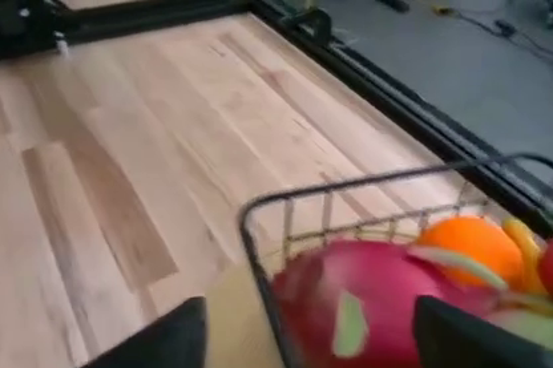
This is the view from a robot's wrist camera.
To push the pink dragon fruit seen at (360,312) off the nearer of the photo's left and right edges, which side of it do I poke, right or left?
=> left
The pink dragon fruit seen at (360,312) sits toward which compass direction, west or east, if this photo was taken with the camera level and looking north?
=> east
